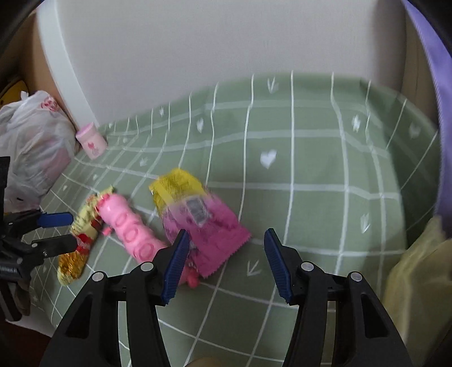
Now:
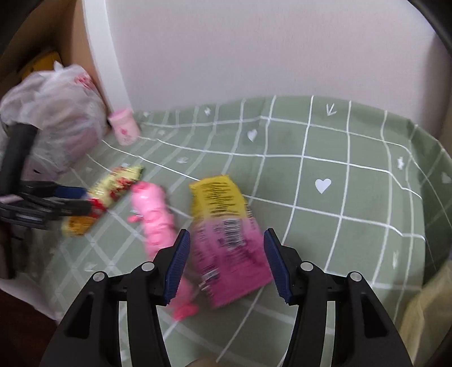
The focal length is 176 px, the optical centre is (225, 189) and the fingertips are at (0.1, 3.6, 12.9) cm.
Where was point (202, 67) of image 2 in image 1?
[150, 70]
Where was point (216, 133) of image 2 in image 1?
[170, 130]
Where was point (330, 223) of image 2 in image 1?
[282, 196]
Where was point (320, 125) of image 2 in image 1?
[263, 100]
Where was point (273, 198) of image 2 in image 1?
[224, 181]
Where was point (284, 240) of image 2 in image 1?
[240, 220]
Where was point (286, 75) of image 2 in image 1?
[226, 60]
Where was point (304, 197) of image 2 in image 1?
[252, 174]
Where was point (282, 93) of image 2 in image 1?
[224, 78]
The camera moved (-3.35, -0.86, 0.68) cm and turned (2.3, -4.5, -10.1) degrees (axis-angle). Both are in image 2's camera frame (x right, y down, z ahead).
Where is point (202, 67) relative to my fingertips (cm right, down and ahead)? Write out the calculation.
Match in image 1: (150, 70)
Lens distortion: too large to triangulate
Depth by eye ≈ 22.5 cm
Right of the camera ≈ -3.7 cm
Down from the camera ≈ -19.4 cm
Offset = (right, down, depth) - fingertips = (-3.7, -19.4, 22.5) - (0.1, 3.6, 12.9) = (-3.8, -23.0, 9.6) cm
Would closing now pinch that exact spot? no
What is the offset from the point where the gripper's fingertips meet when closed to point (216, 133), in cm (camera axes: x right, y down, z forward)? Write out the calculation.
Match in image 1: (170, 130)
Lens distortion: too large to triangulate
Depth by eye ≈ 24.3 cm
Right of the camera ≈ -1.4 cm
Down from the camera ≈ -8.1 cm
Offset = (right, down, depth) - fingertips = (-1.4, -8.1, 24.3) - (0.1, 3.6, 12.9) = (-1.5, -11.7, 11.4) cm
Would closing now pinch that exact spot? no
